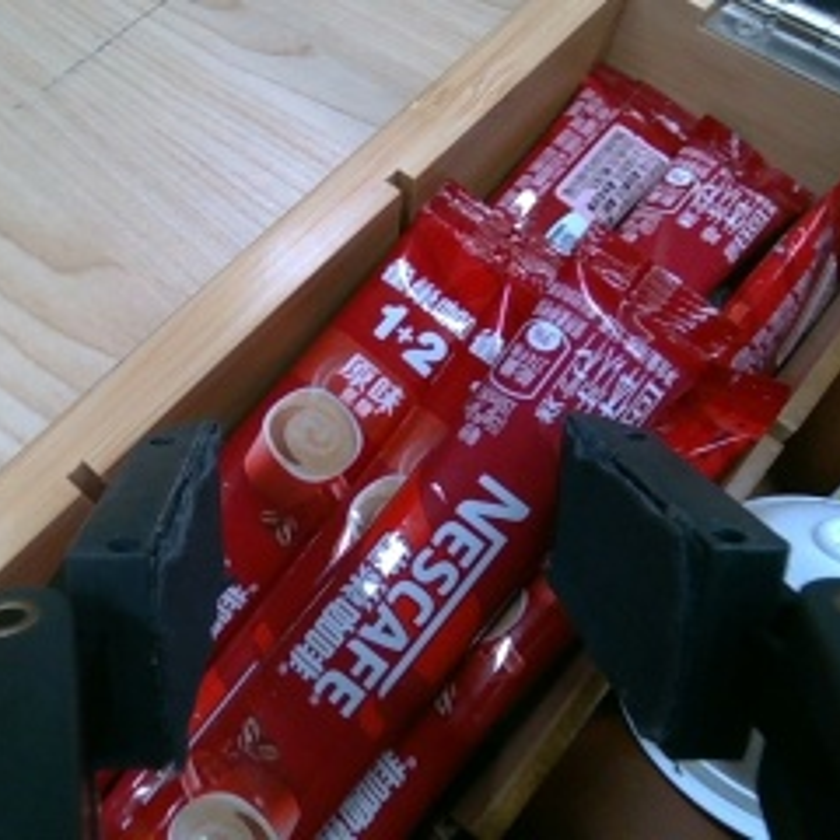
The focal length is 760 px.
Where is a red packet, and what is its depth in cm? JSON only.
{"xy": [600, 159], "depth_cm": 15.2}
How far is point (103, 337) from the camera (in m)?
0.20
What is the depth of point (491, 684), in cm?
10.7
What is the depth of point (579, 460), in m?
0.09
